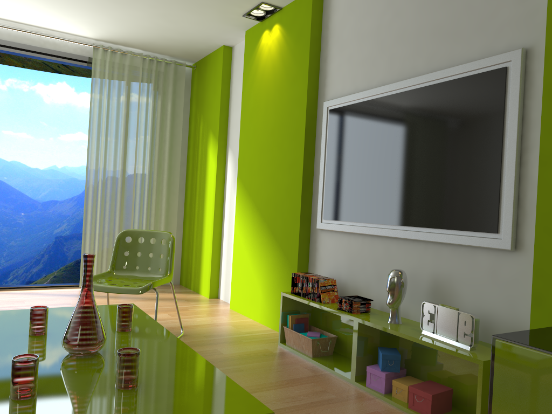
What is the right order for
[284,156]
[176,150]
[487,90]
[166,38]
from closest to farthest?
[487,90] → [284,156] → [166,38] → [176,150]

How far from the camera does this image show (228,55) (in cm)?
499

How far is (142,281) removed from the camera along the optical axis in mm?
3355

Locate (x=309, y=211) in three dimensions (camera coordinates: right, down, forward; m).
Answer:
(0.26, 0.03, 3.63)

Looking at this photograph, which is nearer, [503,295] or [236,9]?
[503,295]

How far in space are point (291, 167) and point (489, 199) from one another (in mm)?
1695

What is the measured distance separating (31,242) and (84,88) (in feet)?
11.9

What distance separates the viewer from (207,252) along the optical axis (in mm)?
5055

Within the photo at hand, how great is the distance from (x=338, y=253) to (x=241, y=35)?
8.23 ft

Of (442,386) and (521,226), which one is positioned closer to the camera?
(521,226)

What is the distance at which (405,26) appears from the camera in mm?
2895

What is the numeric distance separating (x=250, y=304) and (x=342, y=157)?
163 centimetres

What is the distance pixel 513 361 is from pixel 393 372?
3.58 feet

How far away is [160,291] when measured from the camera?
205 inches

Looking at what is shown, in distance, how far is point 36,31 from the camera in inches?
192

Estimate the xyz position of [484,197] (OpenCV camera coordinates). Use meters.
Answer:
(1.02, -0.05, 2.33)

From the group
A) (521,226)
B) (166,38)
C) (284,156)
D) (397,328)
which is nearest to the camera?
(521,226)

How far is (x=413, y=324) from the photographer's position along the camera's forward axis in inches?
103

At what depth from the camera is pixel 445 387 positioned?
7.78ft

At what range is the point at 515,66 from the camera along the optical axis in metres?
2.23

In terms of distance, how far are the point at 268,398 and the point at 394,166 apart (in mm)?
1494

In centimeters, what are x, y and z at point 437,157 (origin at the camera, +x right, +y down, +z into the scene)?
(88, -27, 259)

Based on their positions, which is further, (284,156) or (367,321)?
(284,156)
